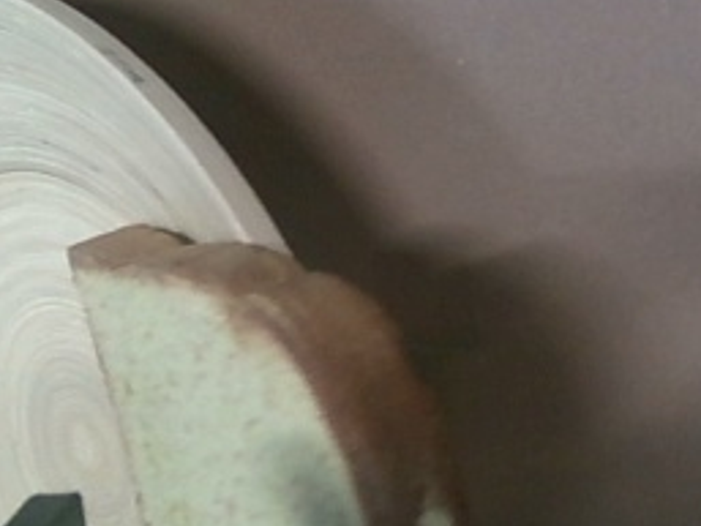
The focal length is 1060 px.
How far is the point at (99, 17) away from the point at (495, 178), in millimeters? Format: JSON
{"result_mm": 141}

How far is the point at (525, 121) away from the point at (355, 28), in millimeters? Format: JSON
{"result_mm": 51}

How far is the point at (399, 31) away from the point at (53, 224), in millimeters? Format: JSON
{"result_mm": 138}

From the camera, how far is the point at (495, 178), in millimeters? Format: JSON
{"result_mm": 232}

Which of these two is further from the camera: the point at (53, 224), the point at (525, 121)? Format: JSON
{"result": "point at (53, 224)"}

